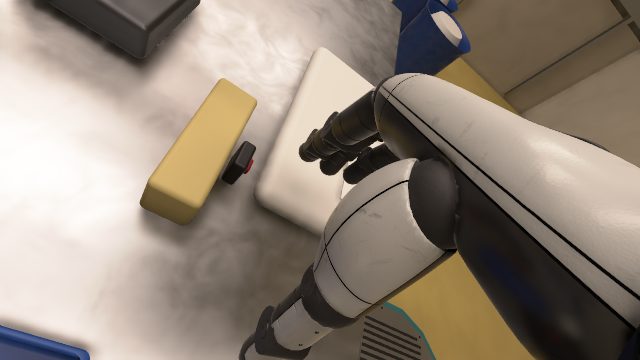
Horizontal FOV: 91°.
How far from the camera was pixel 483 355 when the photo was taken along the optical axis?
1744mm

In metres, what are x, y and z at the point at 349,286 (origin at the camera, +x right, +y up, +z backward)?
(0.011, -0.040, -0.119)

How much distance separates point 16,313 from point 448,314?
1870mm

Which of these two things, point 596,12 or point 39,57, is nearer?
point 39,57

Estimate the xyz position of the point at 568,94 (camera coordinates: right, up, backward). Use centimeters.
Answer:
(291.7, 100.4, -368.2)

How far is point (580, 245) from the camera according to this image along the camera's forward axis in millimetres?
66

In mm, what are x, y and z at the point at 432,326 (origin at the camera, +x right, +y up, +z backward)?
(579, -754, -1615)

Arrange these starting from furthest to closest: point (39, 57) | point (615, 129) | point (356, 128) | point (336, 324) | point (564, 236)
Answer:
point (615, 129), point (39, 57), point (356, 128), point (336, 324), point (564, 236)

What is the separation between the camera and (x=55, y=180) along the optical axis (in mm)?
277

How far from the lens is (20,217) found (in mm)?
254

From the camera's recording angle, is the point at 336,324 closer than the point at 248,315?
Yes

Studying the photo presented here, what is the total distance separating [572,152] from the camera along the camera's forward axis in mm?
79

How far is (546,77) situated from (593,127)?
81.9 cm

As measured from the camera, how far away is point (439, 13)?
7.071 ft

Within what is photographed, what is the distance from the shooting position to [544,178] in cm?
7.6

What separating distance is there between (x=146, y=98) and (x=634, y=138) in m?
3.983

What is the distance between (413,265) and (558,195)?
0.158 feet

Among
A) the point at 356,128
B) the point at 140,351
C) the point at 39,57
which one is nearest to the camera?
the point at 356,128

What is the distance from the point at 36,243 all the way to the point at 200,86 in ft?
0.800

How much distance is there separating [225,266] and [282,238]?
0.078m

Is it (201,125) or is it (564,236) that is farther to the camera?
(201,125)

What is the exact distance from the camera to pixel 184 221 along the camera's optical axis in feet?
1.009

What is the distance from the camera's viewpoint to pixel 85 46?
1.128ft
